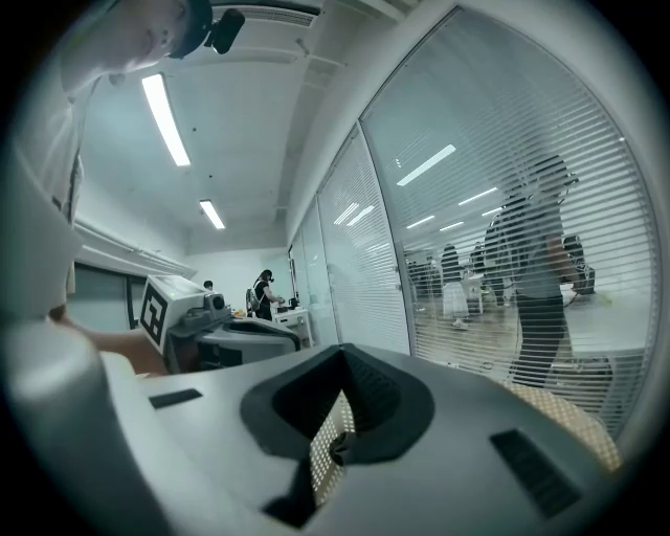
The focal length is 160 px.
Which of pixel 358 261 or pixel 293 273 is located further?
pixel 293 273

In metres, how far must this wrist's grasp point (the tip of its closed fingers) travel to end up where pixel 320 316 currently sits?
2.280

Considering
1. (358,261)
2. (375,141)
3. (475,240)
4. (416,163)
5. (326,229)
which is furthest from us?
(326,229)

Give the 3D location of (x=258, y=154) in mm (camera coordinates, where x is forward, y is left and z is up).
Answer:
(2096, 1278, 1826)

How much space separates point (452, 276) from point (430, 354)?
0.445 meters

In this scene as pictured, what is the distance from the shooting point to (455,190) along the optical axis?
52.5cm

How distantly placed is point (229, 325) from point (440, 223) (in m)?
0.798

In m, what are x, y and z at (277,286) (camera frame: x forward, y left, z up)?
(4.068, 1.576, -0.525)

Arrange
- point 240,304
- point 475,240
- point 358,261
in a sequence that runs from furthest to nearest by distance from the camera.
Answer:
point 240,304
point 358,261
point 475,240

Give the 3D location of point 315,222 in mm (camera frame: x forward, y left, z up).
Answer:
(2064, 284, 594)

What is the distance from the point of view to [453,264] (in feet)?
1.944

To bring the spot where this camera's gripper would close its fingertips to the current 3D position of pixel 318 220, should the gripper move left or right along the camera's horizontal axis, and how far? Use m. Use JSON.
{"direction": "left", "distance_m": 0.221}

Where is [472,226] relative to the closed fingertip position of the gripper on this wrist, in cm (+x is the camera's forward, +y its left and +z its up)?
(39.0, -53.7, 21.0)

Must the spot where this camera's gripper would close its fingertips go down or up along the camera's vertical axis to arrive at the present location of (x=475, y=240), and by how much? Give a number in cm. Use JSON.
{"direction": "up", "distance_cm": 15.6}

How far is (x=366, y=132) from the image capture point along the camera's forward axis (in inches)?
36.64

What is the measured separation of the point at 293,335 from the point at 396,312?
0.885 m

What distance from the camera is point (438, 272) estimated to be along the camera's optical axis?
26.32 inches

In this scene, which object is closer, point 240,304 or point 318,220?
point 318,220

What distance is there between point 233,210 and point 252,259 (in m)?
1.355

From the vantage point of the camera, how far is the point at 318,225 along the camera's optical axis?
1.963m

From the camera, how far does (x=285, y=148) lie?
6.942 feet

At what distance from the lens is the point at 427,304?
0.734 m

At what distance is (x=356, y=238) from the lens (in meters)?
1.238

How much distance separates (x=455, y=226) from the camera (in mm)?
561

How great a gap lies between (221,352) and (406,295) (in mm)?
882

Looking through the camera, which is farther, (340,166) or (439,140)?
(340,166)

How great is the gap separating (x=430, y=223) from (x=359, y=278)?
710 mm
